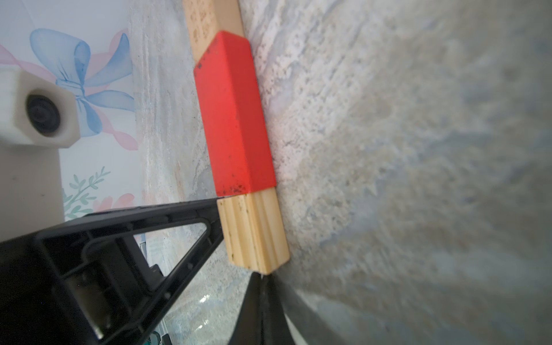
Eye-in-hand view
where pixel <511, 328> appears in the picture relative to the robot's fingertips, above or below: below
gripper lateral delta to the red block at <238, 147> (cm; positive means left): 1
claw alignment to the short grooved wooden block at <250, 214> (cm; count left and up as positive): 1, 4
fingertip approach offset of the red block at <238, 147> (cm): 1
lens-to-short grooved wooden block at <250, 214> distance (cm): 8
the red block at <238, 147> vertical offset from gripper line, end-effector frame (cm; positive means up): 6
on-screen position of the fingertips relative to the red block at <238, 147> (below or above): below
